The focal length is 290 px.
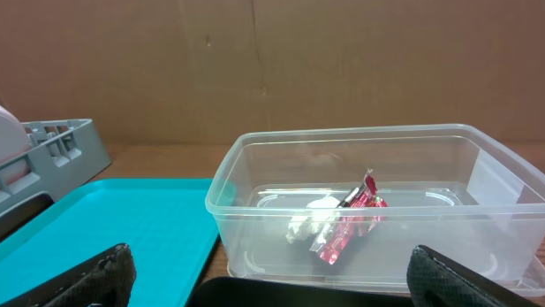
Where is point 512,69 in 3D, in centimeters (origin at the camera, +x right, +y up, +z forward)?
(41.9, 14.6, 50.0)

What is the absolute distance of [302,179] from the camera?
448 mm

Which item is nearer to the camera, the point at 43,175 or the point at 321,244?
the point at 321,244

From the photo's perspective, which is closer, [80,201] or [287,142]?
[287,142]

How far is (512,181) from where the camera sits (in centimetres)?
29.4

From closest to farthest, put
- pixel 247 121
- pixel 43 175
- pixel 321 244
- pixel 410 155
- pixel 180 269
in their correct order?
pixel 321 244, pixel 180 269, pixel 410 155, pixel 43 175, pixel 247 121

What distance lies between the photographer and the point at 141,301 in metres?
0.30

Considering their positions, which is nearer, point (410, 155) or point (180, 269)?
point (180, 269)

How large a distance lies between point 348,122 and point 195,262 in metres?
0.41

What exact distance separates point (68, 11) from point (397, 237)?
0.76m

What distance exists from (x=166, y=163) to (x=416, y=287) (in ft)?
1.94

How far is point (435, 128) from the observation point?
0.39m

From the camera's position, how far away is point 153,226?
415 millimetres

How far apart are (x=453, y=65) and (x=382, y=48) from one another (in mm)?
130

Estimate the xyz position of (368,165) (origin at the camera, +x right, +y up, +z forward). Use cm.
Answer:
(14.2, -1.7, 42.4)

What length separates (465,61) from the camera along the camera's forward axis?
1.665ft

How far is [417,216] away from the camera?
23.9cm

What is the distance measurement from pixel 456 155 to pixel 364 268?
224mm

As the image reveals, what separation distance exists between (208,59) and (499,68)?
0.54 meters

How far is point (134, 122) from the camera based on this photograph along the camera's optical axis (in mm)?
705

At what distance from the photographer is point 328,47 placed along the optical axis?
1.770 feet

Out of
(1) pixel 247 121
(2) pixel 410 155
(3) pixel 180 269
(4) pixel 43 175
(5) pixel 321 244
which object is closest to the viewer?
(5) pixel 321 244

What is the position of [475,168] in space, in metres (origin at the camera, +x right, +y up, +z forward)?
(0.254, -0.019, 0.358)
